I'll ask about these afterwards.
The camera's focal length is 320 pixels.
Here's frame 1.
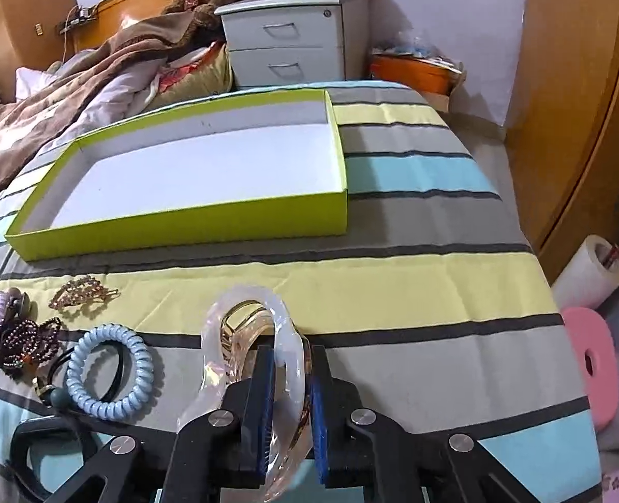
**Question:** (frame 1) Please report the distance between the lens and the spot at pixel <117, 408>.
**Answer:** From the lens, the spot at pixel <117, 408> is about 0.119 m away.

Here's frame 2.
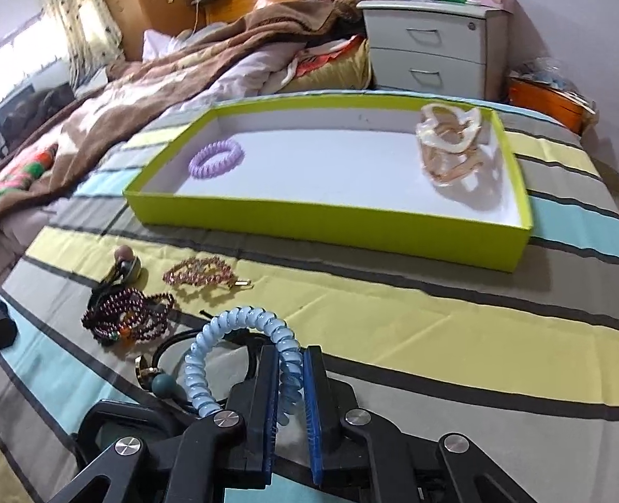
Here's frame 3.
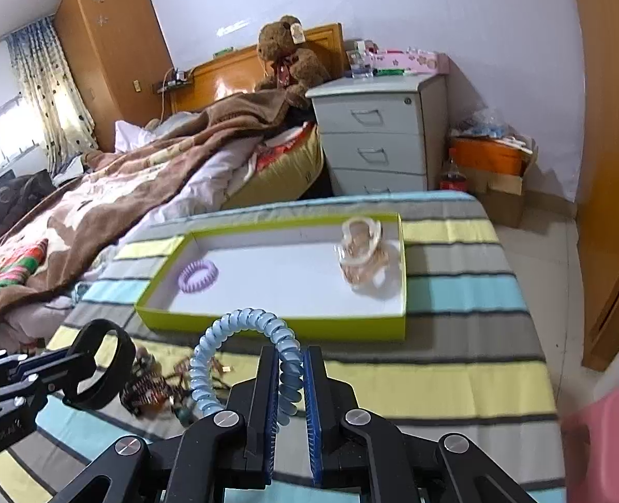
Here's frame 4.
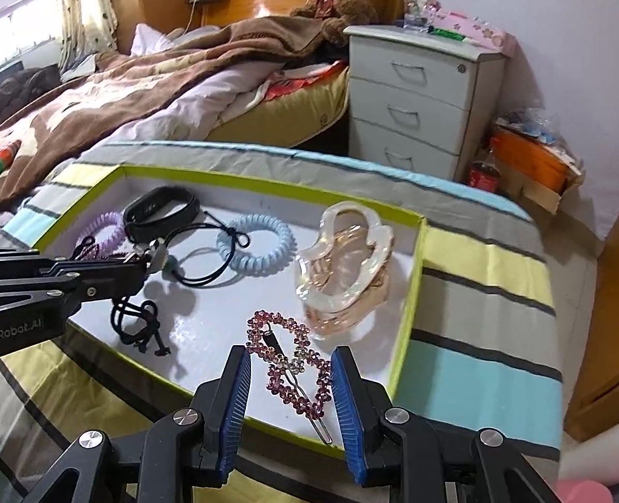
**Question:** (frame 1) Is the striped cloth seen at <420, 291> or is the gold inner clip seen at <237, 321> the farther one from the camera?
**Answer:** Out of the striped cloth seen at <420, 291> and the gold inner clip seen at <237, 321>, the one further from the camera is the striped cloth.

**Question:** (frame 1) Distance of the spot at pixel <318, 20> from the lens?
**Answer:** The spot at pixel <318, 20> appears at a camera distance of 0.744 m.

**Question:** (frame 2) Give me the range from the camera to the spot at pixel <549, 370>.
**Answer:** From the lens, the spot at pixel <549, 370> is about 0.112 m away.

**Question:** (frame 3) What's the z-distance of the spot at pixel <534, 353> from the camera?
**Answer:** The camera sees the spot at pixel <534, 353> at a depth of 0.204 m.

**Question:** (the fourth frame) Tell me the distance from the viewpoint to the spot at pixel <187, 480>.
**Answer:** The photo places the spot at pixel <187, 480> at a depth of 0.056 m.

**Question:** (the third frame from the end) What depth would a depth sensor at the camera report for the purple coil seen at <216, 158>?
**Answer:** The distance between the camera and the purple coil seen at <216, 158> comes out to 0.286 m.

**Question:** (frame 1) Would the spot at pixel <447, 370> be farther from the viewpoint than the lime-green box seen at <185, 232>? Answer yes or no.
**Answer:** No.

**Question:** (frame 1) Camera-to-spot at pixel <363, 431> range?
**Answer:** The distance between the camera and the spot at pixel <363, 431> comes out to 0.070 m.

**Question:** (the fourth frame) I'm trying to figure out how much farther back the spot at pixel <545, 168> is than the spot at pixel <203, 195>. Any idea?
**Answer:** The depth gap between the spot at pixel <203, 195> and the farther spot at pixel <545, 168> is 0.537 m.

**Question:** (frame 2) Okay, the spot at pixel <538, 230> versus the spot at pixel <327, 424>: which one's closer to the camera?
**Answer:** From the camera's viewpoint, the closer of the spot at pixel <538, 230> and the spot at pixel <327, 424> is the spot at pixel <327, 424>.

